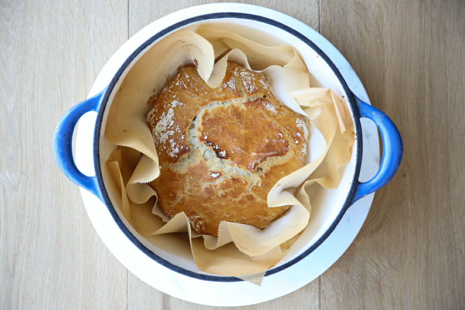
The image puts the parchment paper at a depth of 50.0 cm.
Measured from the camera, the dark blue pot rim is 39.9 cm away.
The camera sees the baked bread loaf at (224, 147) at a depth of 48.8 cm.
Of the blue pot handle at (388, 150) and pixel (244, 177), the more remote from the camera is pixel (244, 177).
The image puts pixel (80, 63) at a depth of 55.3 cm.
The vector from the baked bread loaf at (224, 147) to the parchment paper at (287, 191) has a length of 8.8 cm.
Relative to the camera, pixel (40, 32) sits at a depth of 55.8 cm.
